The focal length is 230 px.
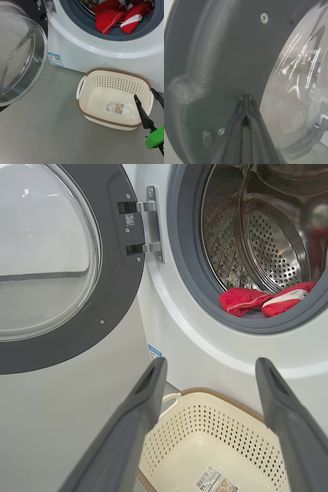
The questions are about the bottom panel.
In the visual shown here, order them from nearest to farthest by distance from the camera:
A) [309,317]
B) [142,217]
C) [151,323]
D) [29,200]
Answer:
1. [309,317]
2. [29,200]
3. [142,217]
4. [151,323]

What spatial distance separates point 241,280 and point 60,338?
508 millimetres

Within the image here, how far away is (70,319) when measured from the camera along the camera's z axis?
43.8 centimetres

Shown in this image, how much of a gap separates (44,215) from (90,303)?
155 mm

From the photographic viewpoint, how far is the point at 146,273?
1.745ft

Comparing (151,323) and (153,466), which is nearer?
(153,466)

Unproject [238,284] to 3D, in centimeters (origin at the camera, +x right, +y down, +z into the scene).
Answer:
(22.7, -13.3, 65.7)

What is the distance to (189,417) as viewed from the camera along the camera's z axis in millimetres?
526

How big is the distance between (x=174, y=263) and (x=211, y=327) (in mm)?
155

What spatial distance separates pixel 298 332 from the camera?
30.7 cm

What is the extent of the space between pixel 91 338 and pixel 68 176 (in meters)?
0.28

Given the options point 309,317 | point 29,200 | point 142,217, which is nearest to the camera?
point 309,317

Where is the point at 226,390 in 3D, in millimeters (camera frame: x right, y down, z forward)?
(137, 140, 478)

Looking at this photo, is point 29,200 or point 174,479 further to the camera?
point 174,479

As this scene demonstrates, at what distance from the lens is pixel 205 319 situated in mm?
463

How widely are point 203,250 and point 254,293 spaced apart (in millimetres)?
148

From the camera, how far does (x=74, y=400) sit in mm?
709

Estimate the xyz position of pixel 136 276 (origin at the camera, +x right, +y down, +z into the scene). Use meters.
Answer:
(-0.056, -0.107, 0.477)

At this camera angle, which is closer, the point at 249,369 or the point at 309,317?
the point at 309,317

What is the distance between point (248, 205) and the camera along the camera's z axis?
603mm

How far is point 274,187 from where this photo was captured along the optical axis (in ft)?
1.76

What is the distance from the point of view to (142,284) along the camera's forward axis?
565 millimetres

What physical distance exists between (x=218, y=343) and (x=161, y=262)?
0.22 meters
